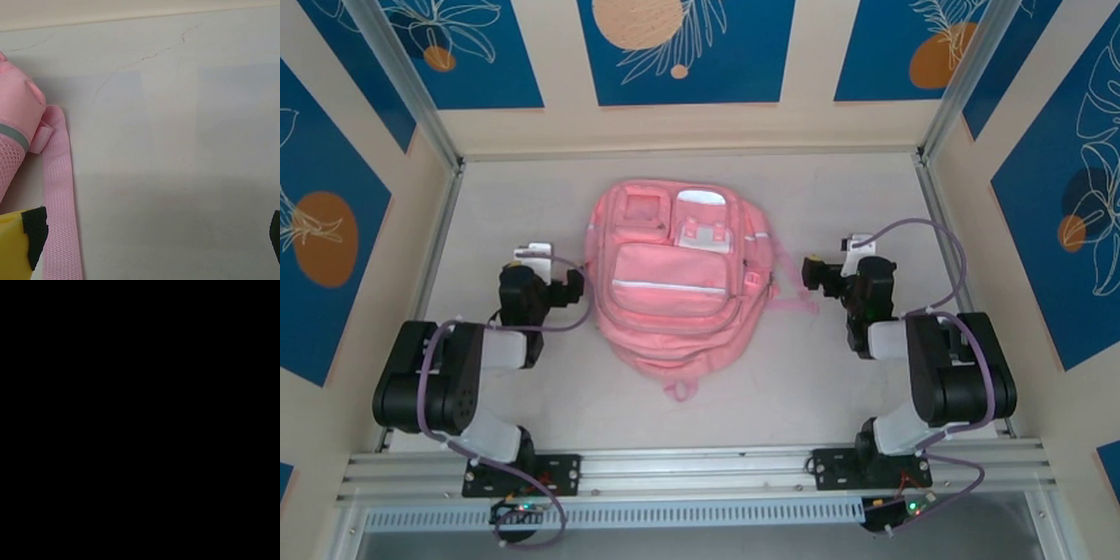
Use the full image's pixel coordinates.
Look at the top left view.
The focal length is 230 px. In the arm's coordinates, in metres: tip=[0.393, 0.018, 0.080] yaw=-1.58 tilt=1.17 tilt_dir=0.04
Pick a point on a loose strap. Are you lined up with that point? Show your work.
Loose strap: pixel (59, 199)
Going straight down, the gripper lands at: (168, 260)
Error right in the image ≈ -0.085 m
Error up in the image ≈ 0.045 m
Image right, in the arm's axes = (cos(yaw), sin(yaw)) = (cos(-1.58), sin(-1.58)) = (-0.009, -1.000)
Image up, in the arm's axes = (-sin(yaw), cos(yaw)) = (1.000, -0.009)
Move = error right × image right + error up × image up = -0.085 × (-0.009, -1.000) + 0.045 × (1.000, -0.009) = (0.046, 0.085) m
Target = tip + move = (0.393, 0.018) + (0.046, 0.085) = (0.439, 0.103) m
Length of the move = √(0.046² + 0.085²) = 0.097 m
Lined up (within 0.02 m)? 0.097 ≥ 0.02, so no
